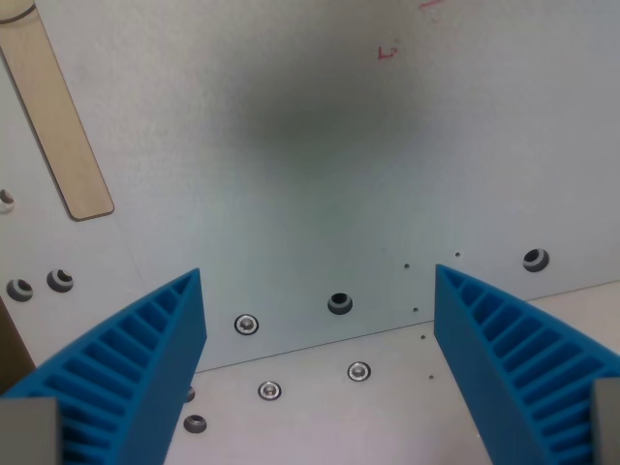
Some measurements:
Which is closest to the camera between the surface at (258, 329) and the surface at (304, 89)?
surface at (304, 89)
is the surface at (355, 177) closer than 7 inches to the camera
Write 1 for yes and 0 for no.
0
Let me know the depth of the surface at (127, 281). [inches]
17.5
Camera distance of the surface at (264, 390) (inches)?
19.6
